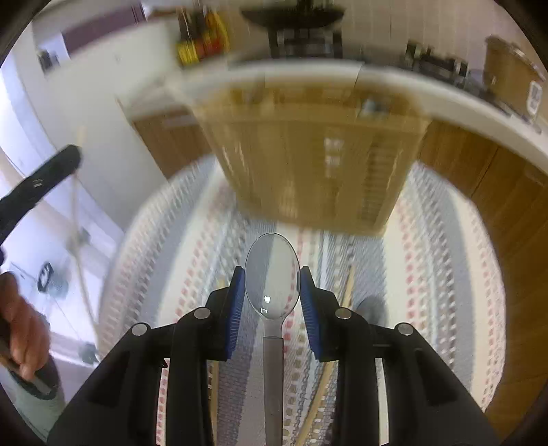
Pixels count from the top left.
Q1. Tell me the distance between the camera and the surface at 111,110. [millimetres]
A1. 416 millimetres

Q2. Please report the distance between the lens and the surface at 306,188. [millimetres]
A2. 201 millimetres

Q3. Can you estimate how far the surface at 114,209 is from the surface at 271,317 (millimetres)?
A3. 634 millimetres

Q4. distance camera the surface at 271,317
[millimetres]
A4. 120 millimetres

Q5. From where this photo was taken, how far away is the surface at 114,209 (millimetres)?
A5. 513 millimetres

